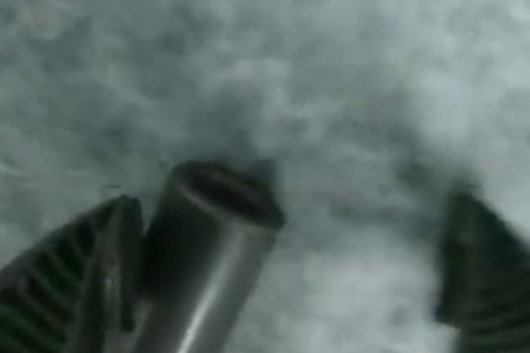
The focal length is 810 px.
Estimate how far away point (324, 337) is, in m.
0.125
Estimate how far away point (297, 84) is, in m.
0.118
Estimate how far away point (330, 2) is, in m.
0.115
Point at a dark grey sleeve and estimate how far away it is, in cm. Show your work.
Position in the image: (198, 281)
Edges: (139, 271), (241, 309)
Size in pixels = sqrt((241 - 139)^2 + (309 - 271)^2) = 109 px
True size ≈ 1.6 cm
Distance = focal length * true size / size in pixels = 810 * 1.6 / 109 = 11.9 cm
